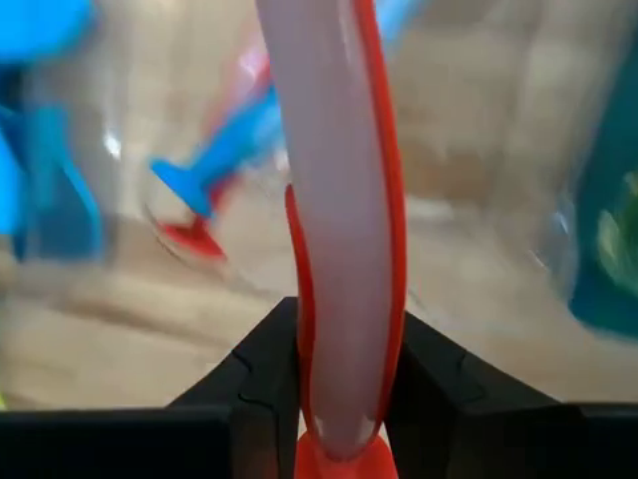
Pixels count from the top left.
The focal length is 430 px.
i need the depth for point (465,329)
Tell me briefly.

Looks like 28.0 cm.

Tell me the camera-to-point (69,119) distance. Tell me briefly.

Close to 29.2 cm.

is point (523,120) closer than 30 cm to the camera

yes

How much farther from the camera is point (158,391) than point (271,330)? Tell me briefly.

Around 24.8 cm, I think.

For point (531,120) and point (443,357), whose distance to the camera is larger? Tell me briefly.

The more distant is point (531,120).

